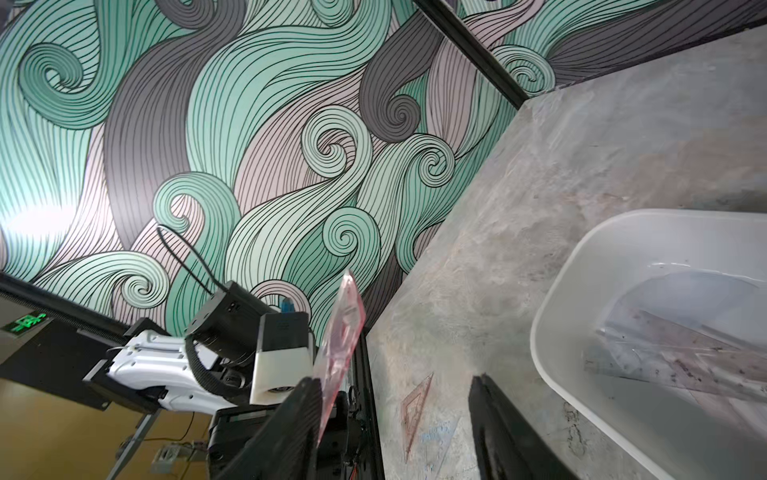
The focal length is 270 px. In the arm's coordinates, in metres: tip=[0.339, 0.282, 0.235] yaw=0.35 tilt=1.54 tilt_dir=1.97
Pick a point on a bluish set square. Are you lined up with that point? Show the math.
Bluish set square: pixel (436, 440)
Where the gripper would land if it went straight down: below the image
Offset right in the image ≈ -0.228 m
Offset up in the image ≈ 0.137 m
Image right, in the arm's axes = (cos(yaw), sin(yaw)) = (cos(0.35), sin(0.35)) = (0.939, 0.343)
Image up, in the arm's axes = (-sin(yaw), cos(yaw)) = (-0.343, 0.939)
Move = offset right × image right + offset up × image up = -0.228 × (0.939, 0.343) + 0.137 × (-0.343, 0.939) = (-0.261, 0.050) m
Target = tip + move = (0.339, 0.282) + (-0.261, 0.050) = (0.078, 0.332) m
Distance to move = √((-0.261)² + 0.050²) = 0.266 m
Lined up (within 0.02 m)? 0.266 ≥ 0.02, so no
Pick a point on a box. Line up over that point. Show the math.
Box: pixel (580, 258)
Where the gripper would land if it went straight down: below the image
Offset right in the image ≈ 0.062 m
Offset up in the image ≈ 0.166 m
Image right, in the arm's axes = (cos(yaw), sin(yaw)) = (cos(0.35), sin(0.35)) = (0.939, 0.343)
Image up, in the arm's axes = (-sin(yaw), cos(yaw)) = (-0.343, 0.939)
Move = offset right × image right + offset up × image up = 0.062 × (0.939, 0.343) + 0.166 × (-0.343, 0.939) = (0.001, 0.177) m
Target = tip + move = (0.339, 0.282) + (0.001, 0.177) = (0.340, 0.459) m
Distance to move = √(0.001² + 0.177²) = 0.177 m
Already lined up (within 0.02 m)? 0.177 ≥ 0.02, so no
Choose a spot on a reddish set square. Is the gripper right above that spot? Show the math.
Reddish set square: pixel (417, 407)
Where the gripper would land if it went straight down: below the image
Offset right in the image ≈ -0.262 m
Offset up in the image ≈ 0.197 m
Image right, in the arm's axes = (cos(yaw), sin(yaw)) = (cos(0.35), sin(0.35)) = (0.939, 0.343)
Image up, in the arm's axes = (-sin(yaw), cos(yaw)) = (-0.343, 0.939)
Move = offset right × image right + offset up × image up = -0.262 × (0.939, 0.343) + 0.197 × (-0.343, 0.939) = (-0.314, 0.095) m
Target = tip + move = (0.339, 0.282) + (-0.314, 0.095) = (0.025, 0.377) m
Distance to move = √((-0.314)² + 0.095²) = 0.328 m
Lined up (within 0.02 m)? 0.328 ≥ 0.02, so no
